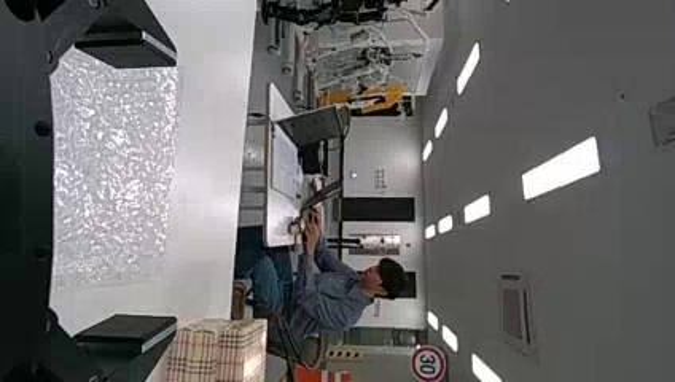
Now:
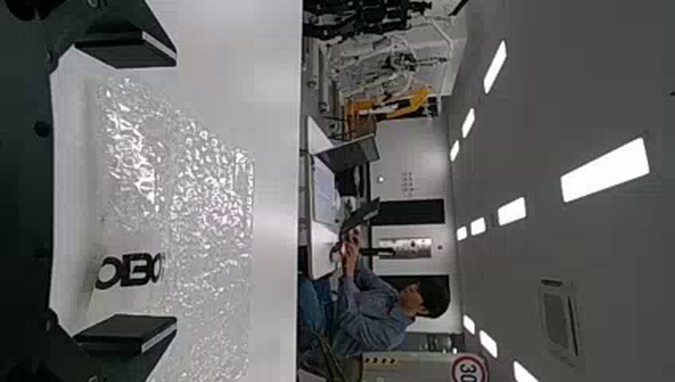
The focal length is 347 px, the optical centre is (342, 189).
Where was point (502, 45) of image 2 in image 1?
[476, 47]
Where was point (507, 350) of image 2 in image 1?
[466, 344]
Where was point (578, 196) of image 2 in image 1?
[537, 194]
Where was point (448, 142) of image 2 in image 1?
[421, 142]
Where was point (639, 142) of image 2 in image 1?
[592, 141]
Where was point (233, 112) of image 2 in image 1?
[162, 16]
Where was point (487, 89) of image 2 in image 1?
[460, 90]
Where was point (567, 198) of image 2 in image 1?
[527, 195]
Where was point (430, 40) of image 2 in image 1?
[409, 39]
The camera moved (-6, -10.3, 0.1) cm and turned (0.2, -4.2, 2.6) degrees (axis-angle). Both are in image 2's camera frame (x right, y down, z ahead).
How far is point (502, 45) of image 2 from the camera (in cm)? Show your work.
Same point in image 1: (476, 47)
Lens distortion: small
Without the rotation = (476, 47) rotated by (-0.2, 4.2, -2.6) degrees = (499, 37)
Disparity in y = 37 - 45 = -8 px, too small to triangulate
Estimated depth: about 498.6 cm
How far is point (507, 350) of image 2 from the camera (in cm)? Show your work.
Same point in image 1: (466, 344)
Lens distortion: small
Without the rotation = (466, 344) rotated by (-0.2, 4.2, -2.6) degrees = (503, 344)
Disparity in y = 344 - 350 = -6 px, too small to triangulate
Estimated depth: about 513.0 cm
